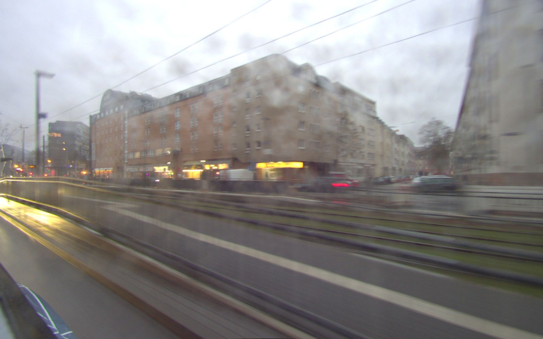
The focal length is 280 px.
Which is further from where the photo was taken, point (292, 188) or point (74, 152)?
point (74, 152)

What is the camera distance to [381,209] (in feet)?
39.2

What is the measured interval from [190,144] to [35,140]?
1937 inches

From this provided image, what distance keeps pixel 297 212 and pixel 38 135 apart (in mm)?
10041

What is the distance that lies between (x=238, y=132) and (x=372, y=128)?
117 feet

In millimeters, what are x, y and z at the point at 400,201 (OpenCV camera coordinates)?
(6091, 1487, 12903)

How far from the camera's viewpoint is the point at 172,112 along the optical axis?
63383 millimetres

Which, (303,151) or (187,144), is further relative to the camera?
(187,144)

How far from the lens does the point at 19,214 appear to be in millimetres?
10049

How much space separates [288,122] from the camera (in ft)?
135

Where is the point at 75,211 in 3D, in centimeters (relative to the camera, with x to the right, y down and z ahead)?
(-483, 106, 709)

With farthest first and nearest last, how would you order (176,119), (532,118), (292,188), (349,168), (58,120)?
(176,119) → (349,168) → (532,118) → (292,188) → (58,120)

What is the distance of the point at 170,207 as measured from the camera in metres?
14.0

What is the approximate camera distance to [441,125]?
5011cm

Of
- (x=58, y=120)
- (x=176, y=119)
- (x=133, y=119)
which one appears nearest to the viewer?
(x=58, y=120)

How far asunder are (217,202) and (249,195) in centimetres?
198

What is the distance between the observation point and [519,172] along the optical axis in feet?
60.3

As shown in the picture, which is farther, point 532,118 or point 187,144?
point 187,144

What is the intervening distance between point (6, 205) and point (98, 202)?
6278mm

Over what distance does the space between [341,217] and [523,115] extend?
16.7 metres

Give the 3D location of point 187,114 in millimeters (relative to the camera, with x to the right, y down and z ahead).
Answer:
(-16945, -11143, 59553)

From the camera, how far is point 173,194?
66.3 ft

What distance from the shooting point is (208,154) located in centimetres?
5458
